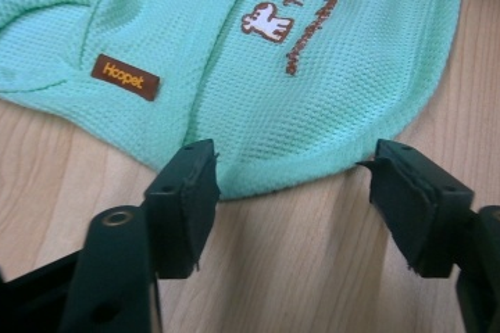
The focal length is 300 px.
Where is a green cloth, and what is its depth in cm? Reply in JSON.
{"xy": [295, 125], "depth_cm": 10.3}
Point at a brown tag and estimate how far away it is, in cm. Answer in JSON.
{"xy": [114, 72], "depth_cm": 12.3}
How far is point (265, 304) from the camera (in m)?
0.10
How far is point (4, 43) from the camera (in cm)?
13.4
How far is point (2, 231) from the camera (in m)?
0.11
